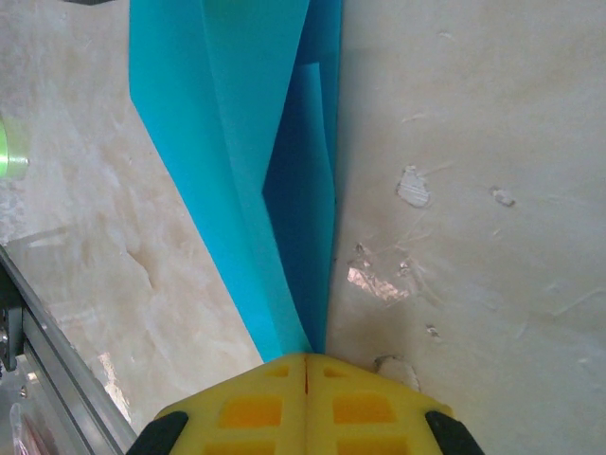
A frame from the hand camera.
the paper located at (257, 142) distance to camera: 8.4 centimetres
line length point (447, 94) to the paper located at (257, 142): 4.1 centimetres
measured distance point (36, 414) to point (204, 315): 23.9 centimetres
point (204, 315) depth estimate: 12.5 centimetres
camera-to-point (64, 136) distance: 19.5 centimetres
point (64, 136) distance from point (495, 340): 21.7 centimetres
